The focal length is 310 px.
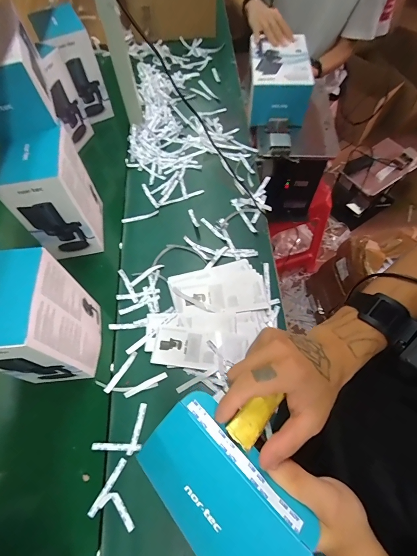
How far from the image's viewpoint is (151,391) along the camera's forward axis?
577mm

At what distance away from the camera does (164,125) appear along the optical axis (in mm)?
912

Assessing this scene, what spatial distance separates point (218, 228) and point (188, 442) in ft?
1.79

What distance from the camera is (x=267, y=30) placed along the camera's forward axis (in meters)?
0.84

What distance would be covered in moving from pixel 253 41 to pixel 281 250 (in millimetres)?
946

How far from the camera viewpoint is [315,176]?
0.89 meters

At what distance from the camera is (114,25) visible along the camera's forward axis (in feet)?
2.25

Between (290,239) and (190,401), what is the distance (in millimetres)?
1371

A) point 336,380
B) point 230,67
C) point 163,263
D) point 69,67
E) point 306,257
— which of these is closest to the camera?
point 336,380

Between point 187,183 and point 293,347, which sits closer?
point 293,347

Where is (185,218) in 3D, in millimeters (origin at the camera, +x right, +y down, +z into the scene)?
(-58, -148, 771)

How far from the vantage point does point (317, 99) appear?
86.4 cm

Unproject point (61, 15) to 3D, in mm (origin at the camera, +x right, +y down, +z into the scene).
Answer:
(-359, -642, 756)

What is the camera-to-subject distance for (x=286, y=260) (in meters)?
1.32

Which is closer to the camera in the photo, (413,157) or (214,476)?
(214,476)

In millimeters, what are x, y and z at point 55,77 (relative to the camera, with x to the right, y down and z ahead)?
(-362, -473, 731)

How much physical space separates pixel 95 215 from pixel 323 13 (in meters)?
1.00

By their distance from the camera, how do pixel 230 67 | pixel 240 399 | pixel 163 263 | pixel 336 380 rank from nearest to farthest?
pixel 240 399, pixel 336 380, pixel 163 263, pixel 230 67

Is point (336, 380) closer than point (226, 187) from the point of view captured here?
Yes

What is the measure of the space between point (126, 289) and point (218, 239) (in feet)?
0.79

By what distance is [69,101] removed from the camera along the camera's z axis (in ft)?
2.61

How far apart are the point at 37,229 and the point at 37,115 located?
0.692 ft

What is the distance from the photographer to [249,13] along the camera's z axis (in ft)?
2.85
